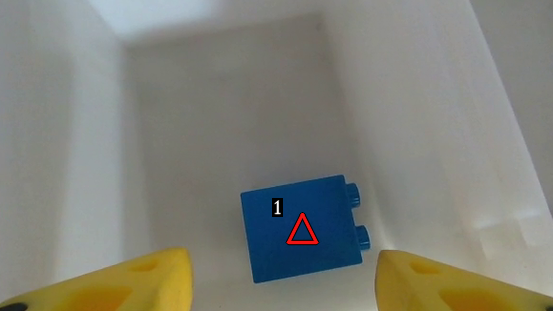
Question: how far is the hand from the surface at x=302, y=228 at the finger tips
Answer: The surface at x=302, y=228 is 38 mm away.

